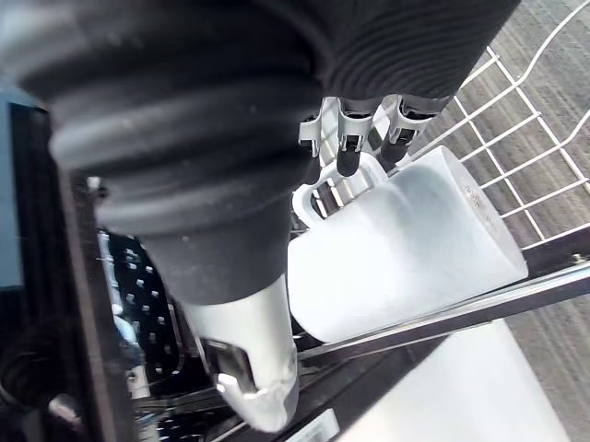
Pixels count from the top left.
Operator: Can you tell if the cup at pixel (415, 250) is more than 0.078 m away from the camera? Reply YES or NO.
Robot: YES
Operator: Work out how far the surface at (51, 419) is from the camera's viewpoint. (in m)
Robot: That's 0.104 m.
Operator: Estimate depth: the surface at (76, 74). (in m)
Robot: Somewhere near 0.042 m.
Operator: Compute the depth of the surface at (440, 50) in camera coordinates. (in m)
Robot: About 0.070 m from the camera.
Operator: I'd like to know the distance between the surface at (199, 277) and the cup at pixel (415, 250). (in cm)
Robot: Roughly 10.9 cm in a straight line.
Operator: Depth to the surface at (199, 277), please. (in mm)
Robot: That's 67 mm.
